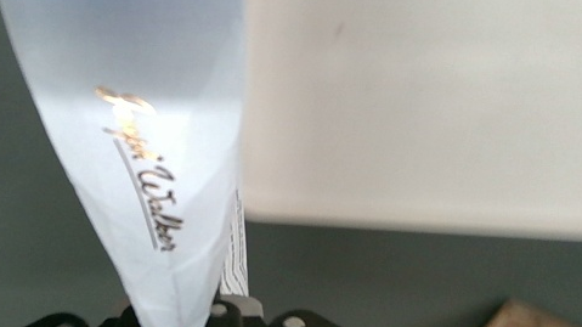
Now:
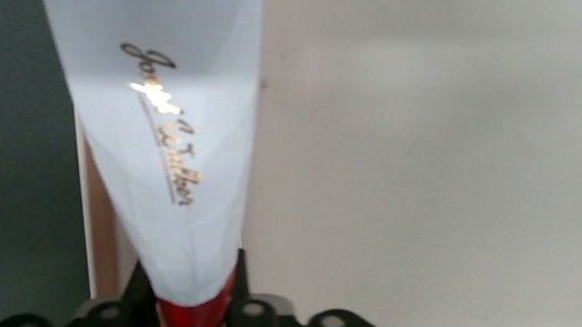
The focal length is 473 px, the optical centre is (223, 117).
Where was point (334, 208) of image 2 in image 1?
[373, 118]
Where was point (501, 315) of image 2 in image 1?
[480, 204]
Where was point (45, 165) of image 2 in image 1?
hidden
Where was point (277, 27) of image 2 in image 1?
out of view
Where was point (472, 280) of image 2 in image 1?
[461, 176]
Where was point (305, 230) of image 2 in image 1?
[353, 133]
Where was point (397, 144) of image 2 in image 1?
[416, 75]
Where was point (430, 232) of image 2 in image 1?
[435, 139]
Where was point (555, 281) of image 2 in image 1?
[517, 179]
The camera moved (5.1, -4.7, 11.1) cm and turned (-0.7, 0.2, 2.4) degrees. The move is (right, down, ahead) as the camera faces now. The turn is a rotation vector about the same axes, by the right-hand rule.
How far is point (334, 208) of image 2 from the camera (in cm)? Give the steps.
Same point in image 1: (373, 118)
Lens distortion: small
With the camera's turn undone = (373, 118) rotated by (0.7, -0.2, -2.4) degrees = (371, 106)
Parallax in y = 106 − 208 = -102 px
Pixels from centre = 106 − 117 = -11 px
Depth = (focal length × move down − pixels from centre × move ahead) / parallax = (473 × (-4.7) − (-11) × 11.1) / (-102) = (-2223.1 − (-122.1)) / (-102) = -2101 / (-102) = 20.6 cm
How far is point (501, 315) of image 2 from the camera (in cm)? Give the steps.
Same point in image 1: (480, 204)
Lens distortion: small
With the camera's turn undone = (480, 204) rotated by (0.7, -0.2, -2.4) degrees = (481, 187)
Parallax in y = 187 − 315 = -128 px
Pixels from centre = 187 − 117 = 70 px
Depth = (focal length × move down − pixels from centre × move ahead) / parallax = (473 × (-4.7) − 70 × 11.1) / (-128) = (-2223.1 − 777) / (-128) = -3000.1 / (-128) = 23.4 cm
